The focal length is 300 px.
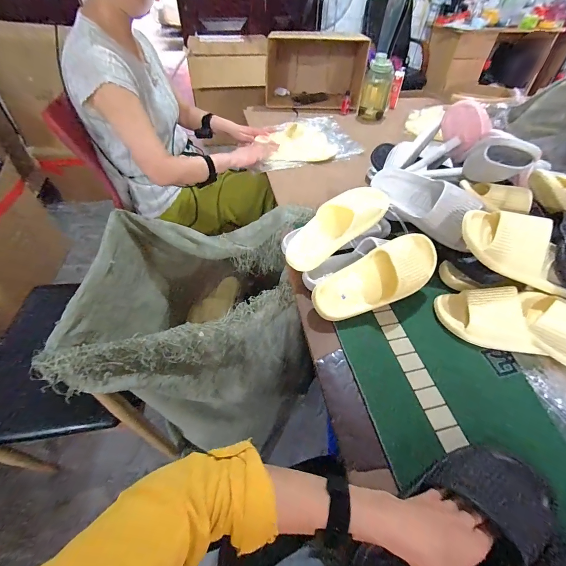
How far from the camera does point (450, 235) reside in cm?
58.8

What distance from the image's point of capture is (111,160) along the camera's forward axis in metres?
0.911

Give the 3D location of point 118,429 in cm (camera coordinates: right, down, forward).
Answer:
(-57.4, 51.0, 103.7)

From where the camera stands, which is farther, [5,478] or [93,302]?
[5,478]

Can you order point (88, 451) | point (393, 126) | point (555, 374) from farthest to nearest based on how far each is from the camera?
point (393, 126) → point (88, 451) → point (555, 374)

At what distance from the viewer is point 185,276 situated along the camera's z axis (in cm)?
101.8

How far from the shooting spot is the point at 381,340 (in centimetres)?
53.6

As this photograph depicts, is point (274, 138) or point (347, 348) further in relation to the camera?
point (274, 138)

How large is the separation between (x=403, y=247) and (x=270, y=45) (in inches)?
44.90

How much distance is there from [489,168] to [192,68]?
2445mm

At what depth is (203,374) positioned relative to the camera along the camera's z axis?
0.680 metres

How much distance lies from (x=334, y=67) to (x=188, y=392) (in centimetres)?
152.6

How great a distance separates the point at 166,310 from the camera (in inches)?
34.95

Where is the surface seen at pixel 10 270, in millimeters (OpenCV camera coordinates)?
(-1297, -59, 1415)

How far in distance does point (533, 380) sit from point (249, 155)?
0.895 m

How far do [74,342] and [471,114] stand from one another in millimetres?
963

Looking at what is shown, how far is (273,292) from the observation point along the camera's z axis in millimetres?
698

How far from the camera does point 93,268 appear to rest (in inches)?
24.43

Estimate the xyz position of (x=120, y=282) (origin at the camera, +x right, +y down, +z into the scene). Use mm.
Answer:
(-384, -1, 702)

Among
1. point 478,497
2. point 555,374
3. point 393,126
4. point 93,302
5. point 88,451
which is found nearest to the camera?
point 478,497

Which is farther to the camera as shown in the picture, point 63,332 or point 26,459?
point 26,459

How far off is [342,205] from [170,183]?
0.636m

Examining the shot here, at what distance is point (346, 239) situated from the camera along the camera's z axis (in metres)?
0.599
